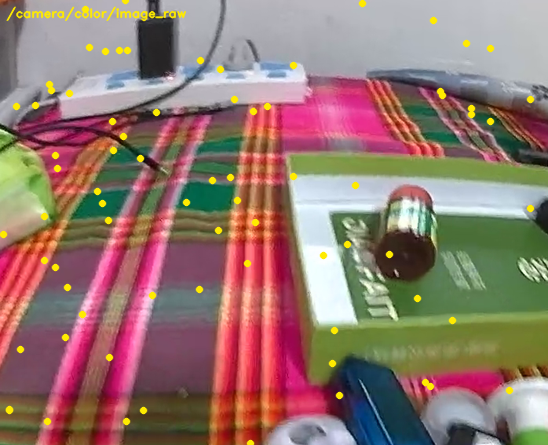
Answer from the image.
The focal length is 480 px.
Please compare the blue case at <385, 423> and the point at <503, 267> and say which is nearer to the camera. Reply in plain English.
It looks like the blue case at <385, 423> is nearer.
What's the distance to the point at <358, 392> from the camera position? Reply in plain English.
Around 160 mm.
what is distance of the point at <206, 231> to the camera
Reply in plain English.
286 mm.
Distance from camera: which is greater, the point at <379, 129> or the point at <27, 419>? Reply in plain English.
The point at <379, 129> is further.
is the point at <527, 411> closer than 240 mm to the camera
Yep.
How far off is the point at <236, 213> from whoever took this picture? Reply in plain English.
300 mm, roughly.
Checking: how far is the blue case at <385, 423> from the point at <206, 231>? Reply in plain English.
Straight line: 172 mm.
